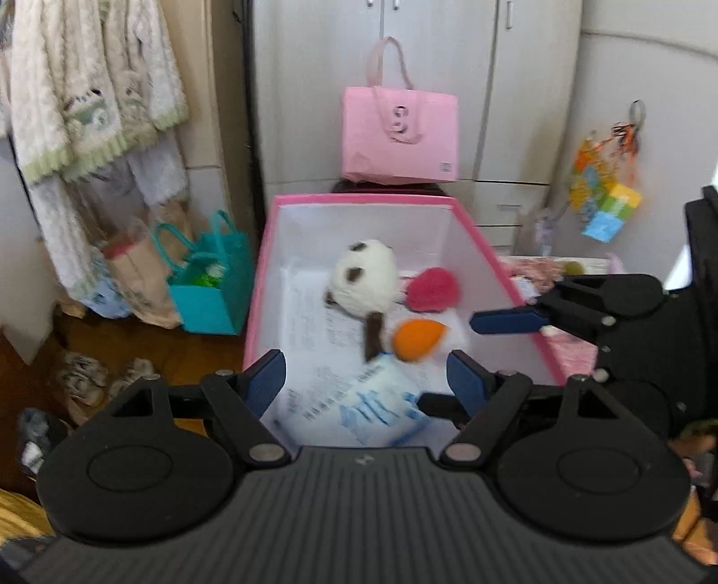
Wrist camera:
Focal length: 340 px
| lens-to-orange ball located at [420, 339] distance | 12.0 inches |
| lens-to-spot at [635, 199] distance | 25.9 inches |
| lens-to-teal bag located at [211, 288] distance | 32.6 inches |
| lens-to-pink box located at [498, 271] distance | 11.0 inches |
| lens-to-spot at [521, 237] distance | 48.6 inches |
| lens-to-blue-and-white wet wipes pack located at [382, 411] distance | 10.0 inches |
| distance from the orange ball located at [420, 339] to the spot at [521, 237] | 44.1 inches |
